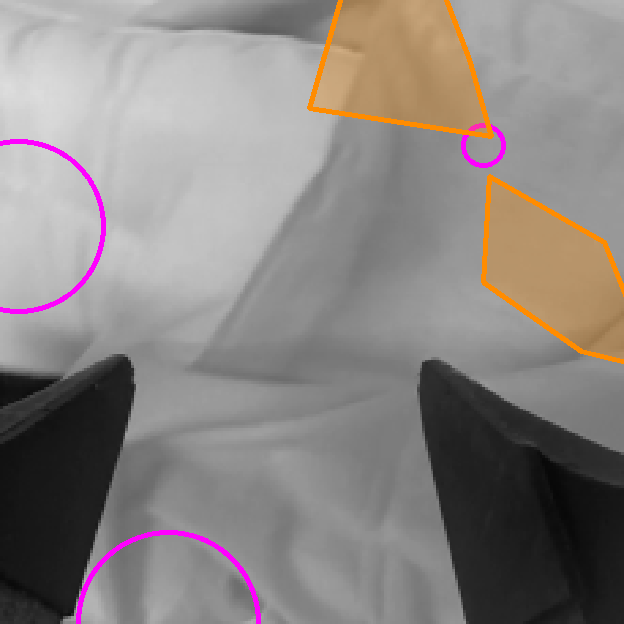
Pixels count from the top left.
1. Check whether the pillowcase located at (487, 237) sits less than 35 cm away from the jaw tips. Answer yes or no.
yes
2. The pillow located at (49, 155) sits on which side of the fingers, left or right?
left
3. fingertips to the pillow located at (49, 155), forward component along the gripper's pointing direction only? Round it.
18 cm
